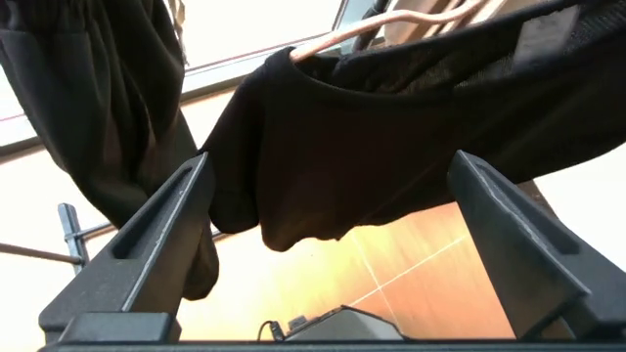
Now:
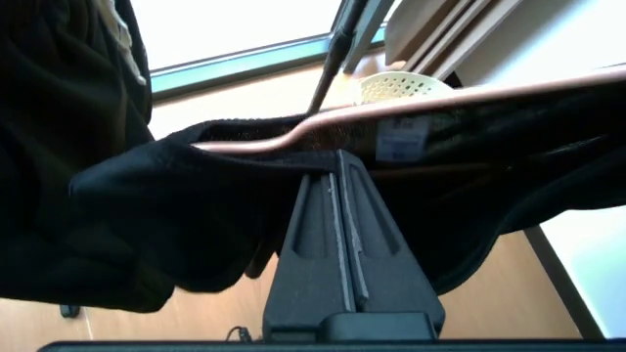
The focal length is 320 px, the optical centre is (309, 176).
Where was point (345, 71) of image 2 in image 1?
hidden
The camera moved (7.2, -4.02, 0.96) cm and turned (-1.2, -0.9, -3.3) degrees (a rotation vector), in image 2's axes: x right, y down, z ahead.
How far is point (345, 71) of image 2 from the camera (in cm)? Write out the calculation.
In image 1: hidden, so can't triangulate
Depth by eye ≈ 143.6 cm
